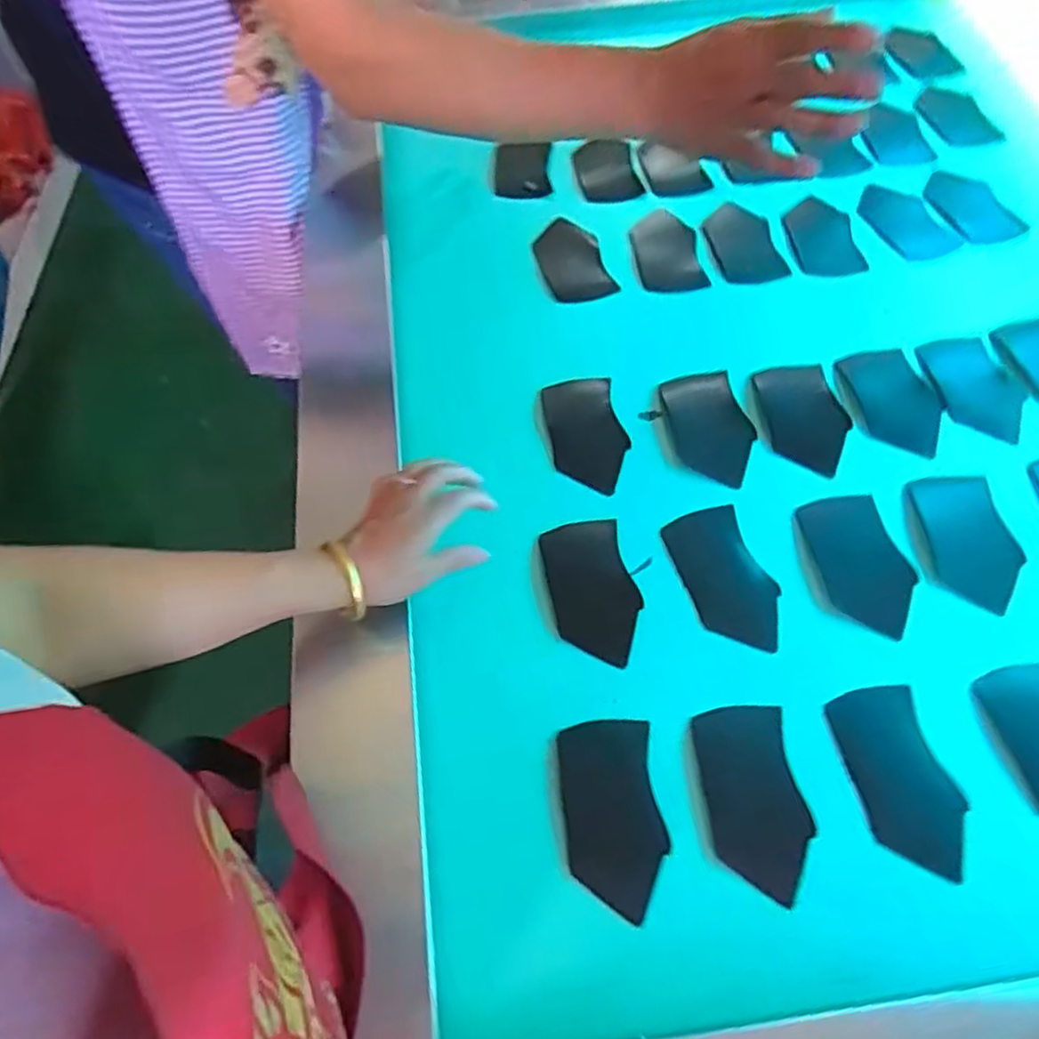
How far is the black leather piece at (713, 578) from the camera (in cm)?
61.7
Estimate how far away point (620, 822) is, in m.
0.519
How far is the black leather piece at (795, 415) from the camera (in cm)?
69.7
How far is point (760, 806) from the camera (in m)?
0.524
